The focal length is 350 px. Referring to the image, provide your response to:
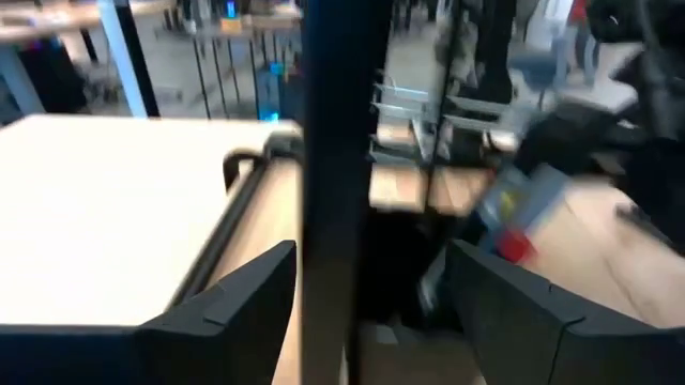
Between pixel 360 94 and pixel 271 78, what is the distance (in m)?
2.292

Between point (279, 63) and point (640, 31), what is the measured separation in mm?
2187

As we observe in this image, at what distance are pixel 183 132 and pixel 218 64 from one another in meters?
2.768

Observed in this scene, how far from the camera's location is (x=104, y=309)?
0.378 metres

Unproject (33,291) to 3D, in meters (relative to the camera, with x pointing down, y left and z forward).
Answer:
(0.111, 0.360, 0.397)

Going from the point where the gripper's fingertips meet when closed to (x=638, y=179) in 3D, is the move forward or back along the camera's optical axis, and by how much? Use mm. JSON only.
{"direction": "forward", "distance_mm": 181}

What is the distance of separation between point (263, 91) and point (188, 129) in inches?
63.51

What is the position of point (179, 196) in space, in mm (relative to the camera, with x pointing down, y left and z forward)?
(2, 271, 566)

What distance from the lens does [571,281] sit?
1.369 ft

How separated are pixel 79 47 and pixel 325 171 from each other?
13.366ft

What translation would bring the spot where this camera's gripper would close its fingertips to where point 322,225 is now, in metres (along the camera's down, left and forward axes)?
(-0.009, 0.017, 0.006)

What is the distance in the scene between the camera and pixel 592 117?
0.160 m

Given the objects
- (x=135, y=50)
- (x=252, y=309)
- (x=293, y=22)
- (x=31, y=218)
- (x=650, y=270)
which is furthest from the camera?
(x=135, y=50)

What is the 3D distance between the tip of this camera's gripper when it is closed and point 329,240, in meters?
0.018

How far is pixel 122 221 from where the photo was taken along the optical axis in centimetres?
50.8

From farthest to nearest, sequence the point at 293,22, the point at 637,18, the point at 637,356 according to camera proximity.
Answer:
the point at 293,22 > the point at 637,18 > the point at 637,356

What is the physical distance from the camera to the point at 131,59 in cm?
212.9

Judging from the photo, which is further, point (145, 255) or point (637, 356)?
point (145, 255)

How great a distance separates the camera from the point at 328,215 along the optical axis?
11.4 centimetres

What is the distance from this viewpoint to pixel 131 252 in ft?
1.490

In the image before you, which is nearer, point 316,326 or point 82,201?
point 316,326

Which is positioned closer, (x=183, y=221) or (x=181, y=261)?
(x=181, y=261)

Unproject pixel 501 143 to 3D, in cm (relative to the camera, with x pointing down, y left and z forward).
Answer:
(-10.0, -30.3, 66.9)

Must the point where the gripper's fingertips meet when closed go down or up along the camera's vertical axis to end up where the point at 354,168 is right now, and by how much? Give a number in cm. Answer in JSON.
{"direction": "up", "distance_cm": 2.7}

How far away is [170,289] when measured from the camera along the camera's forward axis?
0.402m

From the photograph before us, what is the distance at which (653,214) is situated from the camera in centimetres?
28.9

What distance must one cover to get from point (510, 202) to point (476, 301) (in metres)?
0.100
